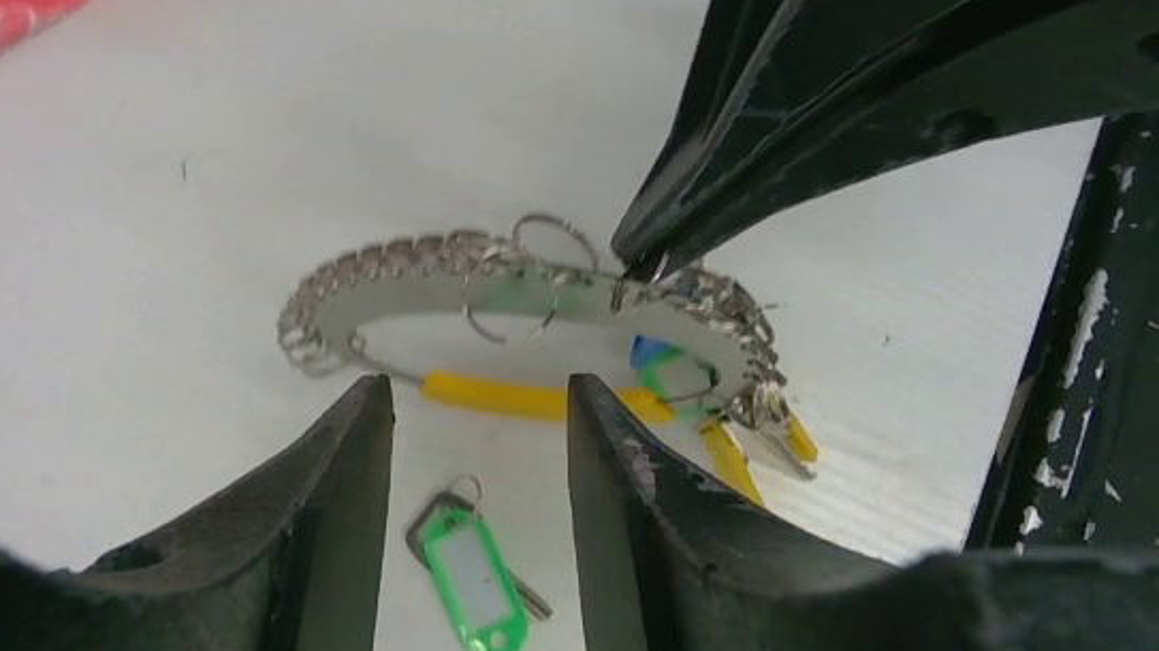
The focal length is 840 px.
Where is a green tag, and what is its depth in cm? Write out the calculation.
Position in the image: (479, 592)
Endpoints: (442, 600), (508, 571)
Span in pixels = sqrt((508 - 442)**2 + (600 - 571)**2) = 72 px
Actual span ~ 2.3 cm
Depth = focal length * actual span / span in pixels = 840 * 2.3 / 72 = 26.8 cm
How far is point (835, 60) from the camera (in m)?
0.127
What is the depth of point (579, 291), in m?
0.187
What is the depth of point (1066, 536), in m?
0.261
